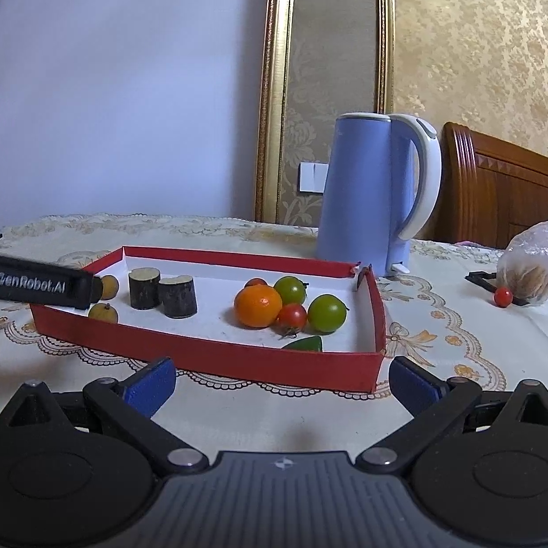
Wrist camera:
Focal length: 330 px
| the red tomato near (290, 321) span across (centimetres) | 2.6 |
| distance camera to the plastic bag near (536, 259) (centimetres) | 34.2 |
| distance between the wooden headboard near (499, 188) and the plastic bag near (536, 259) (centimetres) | 81.2 |
